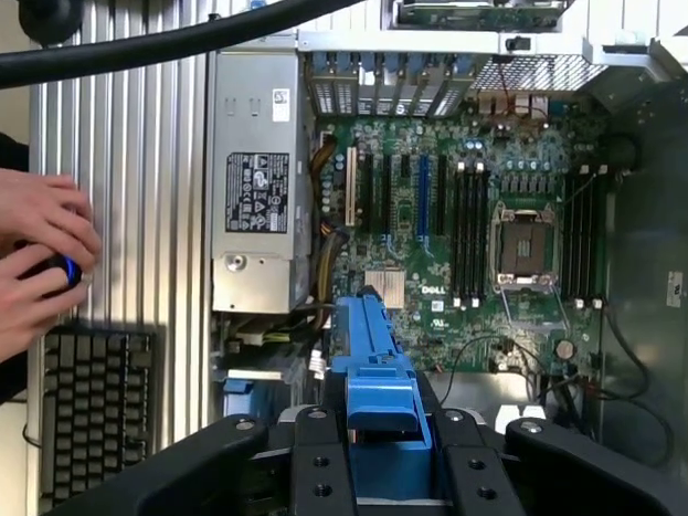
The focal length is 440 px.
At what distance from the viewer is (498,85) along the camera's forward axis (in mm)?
430

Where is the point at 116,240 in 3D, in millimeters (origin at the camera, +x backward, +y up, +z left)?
(-522, 21, 276)

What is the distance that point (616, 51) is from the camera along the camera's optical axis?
0.36 metres

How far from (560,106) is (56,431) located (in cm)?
68.4

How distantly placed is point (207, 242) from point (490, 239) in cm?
31.2

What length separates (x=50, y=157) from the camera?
52.0 centimetres

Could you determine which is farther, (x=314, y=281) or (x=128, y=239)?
(x=128, y=239)

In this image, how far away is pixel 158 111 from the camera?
0.52 m

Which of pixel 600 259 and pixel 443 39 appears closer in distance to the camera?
pixel 443 39

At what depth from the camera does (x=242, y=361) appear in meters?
0.38

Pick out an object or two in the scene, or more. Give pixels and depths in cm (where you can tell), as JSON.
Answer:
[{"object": "keyboard", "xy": [94, 402], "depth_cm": 48.8}, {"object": "blue carrier", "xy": [371, 357]}]

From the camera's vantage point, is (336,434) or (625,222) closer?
(336,434)

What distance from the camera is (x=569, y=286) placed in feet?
1.60

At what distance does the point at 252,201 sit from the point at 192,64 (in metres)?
0.27

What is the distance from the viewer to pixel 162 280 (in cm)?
52.1

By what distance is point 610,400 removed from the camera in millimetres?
470

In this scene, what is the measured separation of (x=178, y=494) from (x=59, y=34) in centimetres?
61.4

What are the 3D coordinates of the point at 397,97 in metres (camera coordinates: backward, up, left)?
(-0.437, 0.161, -0.053)
